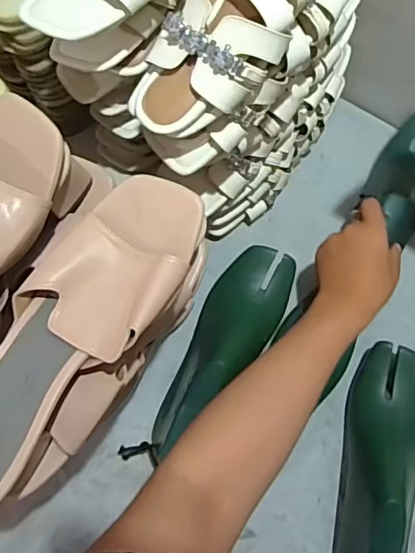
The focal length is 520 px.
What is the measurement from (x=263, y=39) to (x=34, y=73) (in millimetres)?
285

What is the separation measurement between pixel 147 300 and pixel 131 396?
255 mm

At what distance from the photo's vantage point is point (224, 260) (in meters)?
0.618

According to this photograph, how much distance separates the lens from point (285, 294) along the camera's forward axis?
58.0 centimetres

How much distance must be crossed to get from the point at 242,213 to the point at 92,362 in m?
0.287

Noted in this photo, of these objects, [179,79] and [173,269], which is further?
[179,79]

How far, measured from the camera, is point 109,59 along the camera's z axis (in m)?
0.434

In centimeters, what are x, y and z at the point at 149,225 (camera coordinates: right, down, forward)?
(-4.1, -4.1, 38.0)

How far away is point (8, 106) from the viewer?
36.9 cm

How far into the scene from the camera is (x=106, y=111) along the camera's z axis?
50.4cm

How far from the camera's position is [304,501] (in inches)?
21.80

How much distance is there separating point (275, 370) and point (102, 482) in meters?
0.230

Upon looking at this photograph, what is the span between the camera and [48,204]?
1.248ft

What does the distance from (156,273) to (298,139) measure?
28.2 centimetres

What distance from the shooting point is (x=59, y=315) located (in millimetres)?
368

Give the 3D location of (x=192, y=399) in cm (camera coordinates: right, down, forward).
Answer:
(-1.1, 10.3, 50.4)

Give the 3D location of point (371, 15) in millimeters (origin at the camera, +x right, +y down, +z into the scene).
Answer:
(194, -311, 556)

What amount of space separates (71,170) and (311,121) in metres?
0.275

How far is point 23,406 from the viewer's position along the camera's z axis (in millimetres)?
348
